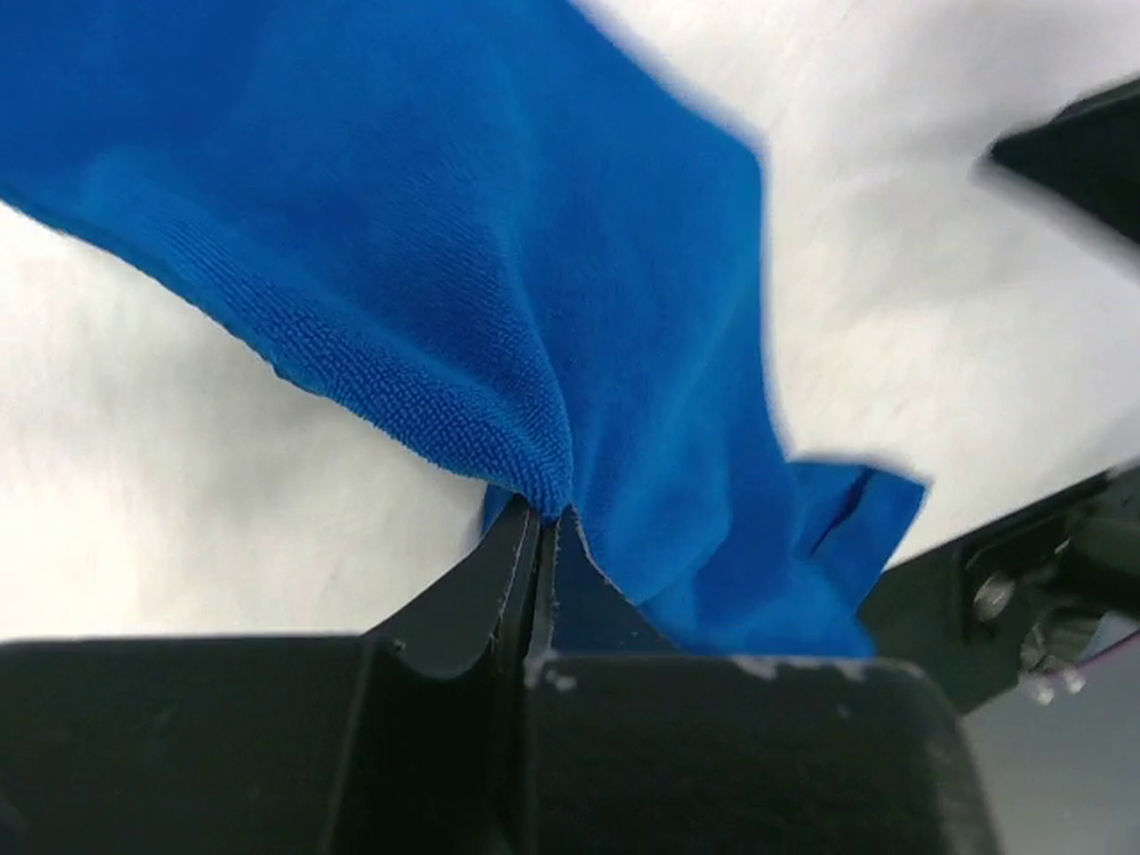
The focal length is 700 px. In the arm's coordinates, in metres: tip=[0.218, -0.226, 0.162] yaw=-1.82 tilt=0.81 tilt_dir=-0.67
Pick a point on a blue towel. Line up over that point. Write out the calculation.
Blue towel: at (310, 141)
Going straight down, the gripper lands at: (414, 423)
Gap right in the image: about -0.037 m
Gap up in the image: about 0.100 m
Image right, in the arm's axes = (cos(yaw), sin(yaw)) = (cos(-1.82), sin(-1.82)) = (-0.247, -0.969)
Image up, in the arm's axes = (-sin(yaw), cos(yaw)) = (0.969, -0.247)
Move = gap right * image right + gap up * image up = -0.037 * (-0.247, -0.969) + 0.100 * (0.969, -0.247) = (0.106, 0.011) m
Target = tip + move = (0.218, -0.226) + (0.106, 0.011) = (0.324, -0.215) m
Length of the move = sqrt(0.106^2 + 0.011^2) = 0.107 m
Already lined up (within 0.02 m)? 0.107 >= 0.02, so no
